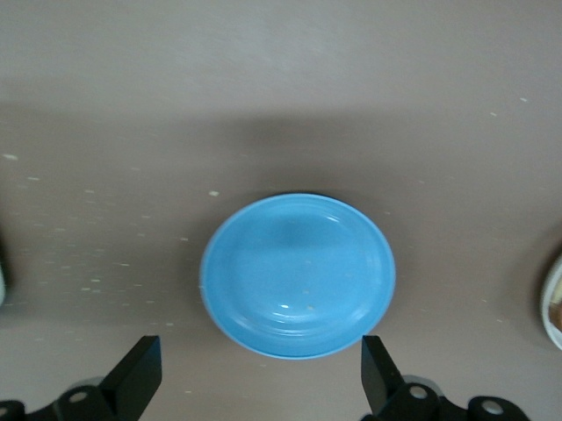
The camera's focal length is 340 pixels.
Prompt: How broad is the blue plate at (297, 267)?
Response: around 20.0 cm

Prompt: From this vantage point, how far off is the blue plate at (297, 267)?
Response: around 36.9 cm

